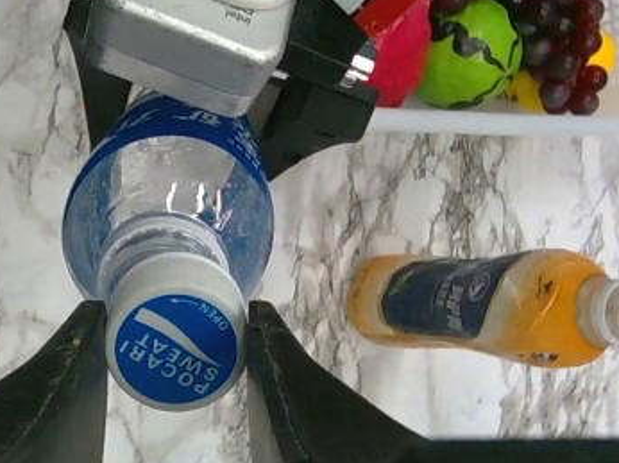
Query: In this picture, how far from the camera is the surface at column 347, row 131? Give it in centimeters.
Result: The surface at column 347, row 131 sits about 22.1 cm away.
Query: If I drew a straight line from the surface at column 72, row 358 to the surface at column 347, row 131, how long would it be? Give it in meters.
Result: approx 0.136 m
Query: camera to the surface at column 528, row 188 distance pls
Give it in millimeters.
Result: 610 mm, roughly.
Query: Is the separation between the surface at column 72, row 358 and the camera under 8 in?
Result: yes
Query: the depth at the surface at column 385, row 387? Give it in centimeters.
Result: 53.4 cm from the camera.
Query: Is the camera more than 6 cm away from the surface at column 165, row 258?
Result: yes
